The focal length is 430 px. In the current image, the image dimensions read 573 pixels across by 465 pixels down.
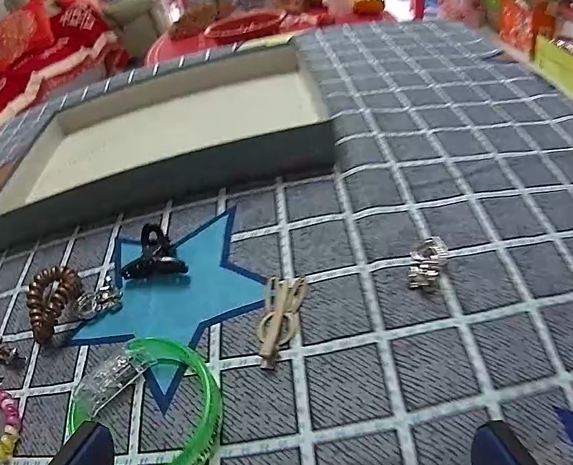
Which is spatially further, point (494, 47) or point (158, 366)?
point (494, 47)

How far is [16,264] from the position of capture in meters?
0.283

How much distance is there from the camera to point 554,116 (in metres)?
0.309

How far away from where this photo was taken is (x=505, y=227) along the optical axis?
22.3cm

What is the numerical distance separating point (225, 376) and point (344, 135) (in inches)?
8.17

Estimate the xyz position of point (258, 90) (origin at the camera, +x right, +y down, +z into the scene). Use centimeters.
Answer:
(-2.8, -14.5, 41.5)

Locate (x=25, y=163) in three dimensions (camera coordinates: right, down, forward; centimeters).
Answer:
(-26.0, -8.0, 36.7)

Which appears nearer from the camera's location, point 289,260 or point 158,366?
point 158,366

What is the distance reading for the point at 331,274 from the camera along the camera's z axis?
21.8 centimetres

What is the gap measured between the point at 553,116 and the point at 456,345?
0.260 meters

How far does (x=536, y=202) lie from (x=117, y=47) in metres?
2.501

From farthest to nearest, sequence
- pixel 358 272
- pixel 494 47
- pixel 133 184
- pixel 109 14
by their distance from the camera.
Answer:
pixel 109 14, pixel 494 47, pixel 133 184, pixel 358 272

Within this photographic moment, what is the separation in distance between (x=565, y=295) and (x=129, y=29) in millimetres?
2674

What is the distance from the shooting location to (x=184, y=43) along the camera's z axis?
3.683ft

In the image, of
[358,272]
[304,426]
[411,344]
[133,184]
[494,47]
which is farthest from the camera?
[494,47]

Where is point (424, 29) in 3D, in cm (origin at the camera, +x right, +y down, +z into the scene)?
(18.5, -28.7, 51.7)

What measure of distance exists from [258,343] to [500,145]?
0.230 metres

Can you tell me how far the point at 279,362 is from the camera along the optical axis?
18.5 centimetres

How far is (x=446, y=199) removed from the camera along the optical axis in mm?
248

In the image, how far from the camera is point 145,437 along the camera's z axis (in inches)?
6.51

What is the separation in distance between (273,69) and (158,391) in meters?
0.361

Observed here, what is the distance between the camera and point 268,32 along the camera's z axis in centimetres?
83.9

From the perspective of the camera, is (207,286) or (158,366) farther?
(207,286)
